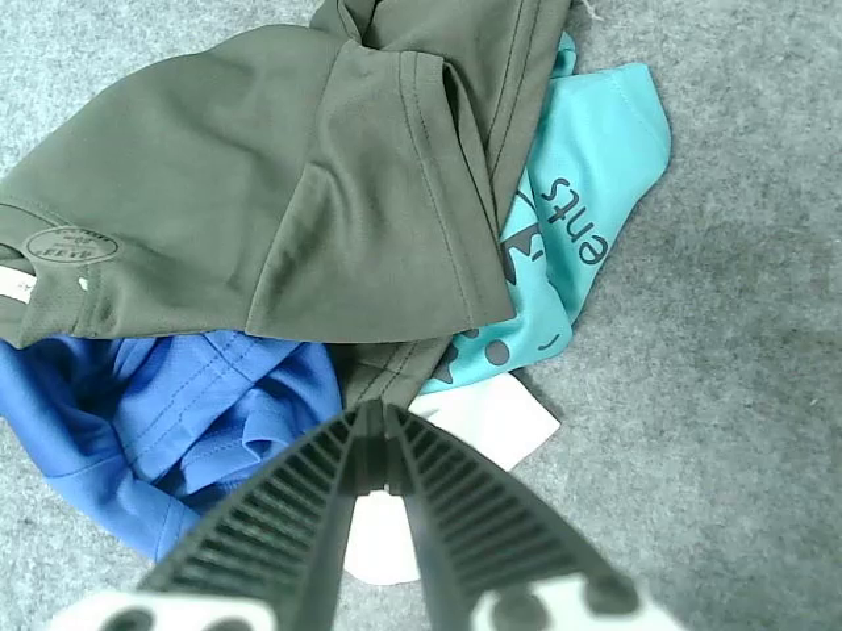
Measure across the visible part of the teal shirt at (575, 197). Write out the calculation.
Actual size ≈ 14.3 cm
Endpoints: (507, 371), (629, 64)
Size in the image = √((629 - 507)² + (371 - 64)²) = 330 px
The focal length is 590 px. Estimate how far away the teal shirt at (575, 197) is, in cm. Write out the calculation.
Distance from the camera = focal length × actual size / size in the image = 590 × 14.3 / 330 = 25.6 cm
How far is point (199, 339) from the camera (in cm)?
21.6
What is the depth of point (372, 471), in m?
0.117
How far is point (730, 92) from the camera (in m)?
0.268
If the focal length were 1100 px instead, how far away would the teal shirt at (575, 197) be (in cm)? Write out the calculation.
Distance from the camera = focal length × actual size / size in the image = 1100 × 14.3 / 330 = 47.7 cm
